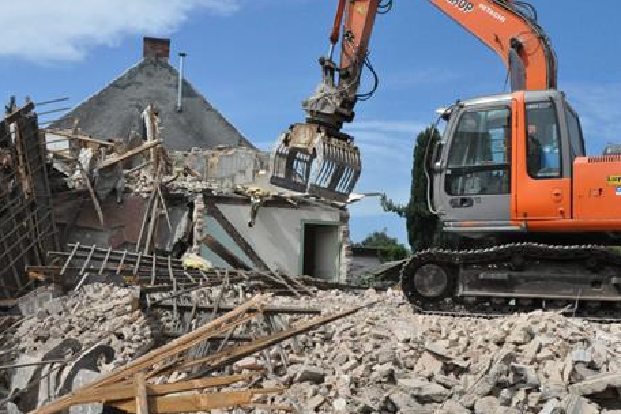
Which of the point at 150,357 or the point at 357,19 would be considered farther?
the point at 357,19

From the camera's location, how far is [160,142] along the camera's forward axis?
18.4 meters

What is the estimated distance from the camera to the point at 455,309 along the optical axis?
30.3 feet

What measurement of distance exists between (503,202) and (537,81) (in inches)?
77.8

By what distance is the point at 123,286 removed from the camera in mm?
11253

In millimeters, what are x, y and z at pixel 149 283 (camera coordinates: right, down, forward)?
(-2437, 1163, 11072)

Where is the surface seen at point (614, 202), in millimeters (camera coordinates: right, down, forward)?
(3456, -54, 8317)

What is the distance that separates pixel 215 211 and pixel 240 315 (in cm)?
1244

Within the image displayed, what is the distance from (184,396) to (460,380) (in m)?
3.03

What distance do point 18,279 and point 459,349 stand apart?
984 cm

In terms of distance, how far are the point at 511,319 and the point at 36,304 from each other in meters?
7.22

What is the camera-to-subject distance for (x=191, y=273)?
40.1 ft

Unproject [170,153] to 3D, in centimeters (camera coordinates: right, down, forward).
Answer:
(-450, -173, 2379)

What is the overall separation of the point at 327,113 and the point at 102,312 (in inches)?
189

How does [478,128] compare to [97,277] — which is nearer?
[478,128]

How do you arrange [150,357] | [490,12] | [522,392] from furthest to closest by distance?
[490,12], [522,392], [150,357]

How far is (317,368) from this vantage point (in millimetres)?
6723

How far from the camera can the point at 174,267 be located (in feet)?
43.5

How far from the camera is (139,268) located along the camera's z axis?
12619 millimetres

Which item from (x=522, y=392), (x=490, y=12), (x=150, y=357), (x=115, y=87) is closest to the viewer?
(x=150, y=357)

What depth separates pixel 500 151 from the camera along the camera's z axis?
8.83 metres

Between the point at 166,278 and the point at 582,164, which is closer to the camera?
the point at 582,164

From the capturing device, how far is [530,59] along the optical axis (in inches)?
389
